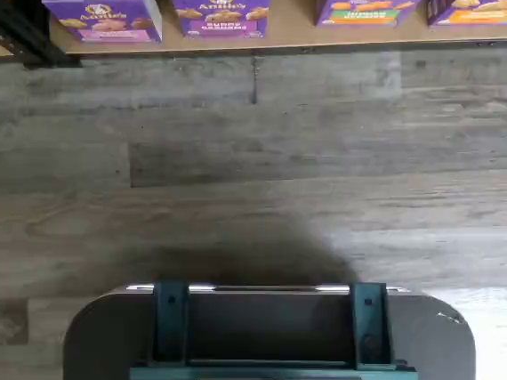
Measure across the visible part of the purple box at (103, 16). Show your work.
Actual size ≈ 16.3 cm
Edges: (56, 16), (160, 16)
Apparent size = 160 - 56 = 104 px
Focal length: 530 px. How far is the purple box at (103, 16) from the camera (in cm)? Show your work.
Depth = focal length · actual size / apparent size = 530 · 16.3 / 104 = 83.1 cm
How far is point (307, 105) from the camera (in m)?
0.985
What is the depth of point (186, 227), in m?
0.985
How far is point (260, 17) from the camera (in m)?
0.820
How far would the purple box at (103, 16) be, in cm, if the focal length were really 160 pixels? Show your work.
Depth = focal length · actual size / apparent size = 160 · 16.3 / 104 = 25.1 cm
